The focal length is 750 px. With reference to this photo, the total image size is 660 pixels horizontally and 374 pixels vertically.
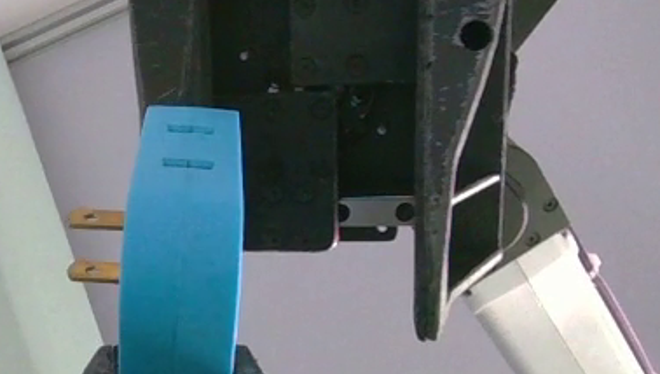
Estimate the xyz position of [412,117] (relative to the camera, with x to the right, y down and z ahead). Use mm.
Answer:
(24, -21, 246)

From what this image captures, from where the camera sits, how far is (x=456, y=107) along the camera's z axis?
19.0 centimetres

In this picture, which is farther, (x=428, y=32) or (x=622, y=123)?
(x=622, y=123)

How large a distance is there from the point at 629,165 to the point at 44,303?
0.673m

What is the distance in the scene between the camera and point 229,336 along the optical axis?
103 mm

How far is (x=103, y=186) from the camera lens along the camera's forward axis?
931mm

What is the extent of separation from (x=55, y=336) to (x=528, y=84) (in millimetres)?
615

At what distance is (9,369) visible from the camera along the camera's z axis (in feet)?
1.854

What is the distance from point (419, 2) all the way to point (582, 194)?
76.6 cm

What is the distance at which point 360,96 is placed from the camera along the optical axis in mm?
248

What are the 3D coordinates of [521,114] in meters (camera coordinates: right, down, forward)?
(0.216, -0.081, 0.946)

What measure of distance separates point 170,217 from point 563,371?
13.28 inches

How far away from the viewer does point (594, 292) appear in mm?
378

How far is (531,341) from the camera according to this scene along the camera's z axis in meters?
0.384

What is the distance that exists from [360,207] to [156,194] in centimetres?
14.6

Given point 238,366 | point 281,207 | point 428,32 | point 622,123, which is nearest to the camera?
point 238,366

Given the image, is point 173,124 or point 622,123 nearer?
point 173,124

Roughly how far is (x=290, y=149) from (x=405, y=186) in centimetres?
4.0

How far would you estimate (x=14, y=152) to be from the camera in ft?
2.645

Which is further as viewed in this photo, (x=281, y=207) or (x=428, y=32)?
(x=281, y=207)

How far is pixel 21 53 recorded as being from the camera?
3.129 ft

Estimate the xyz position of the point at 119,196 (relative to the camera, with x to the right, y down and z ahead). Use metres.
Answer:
(-0.267, 0.011, 0.928)

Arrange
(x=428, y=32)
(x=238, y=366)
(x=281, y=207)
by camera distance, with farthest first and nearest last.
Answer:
(x=281, y=207), (x=428, y=32), (x=238, y=366)
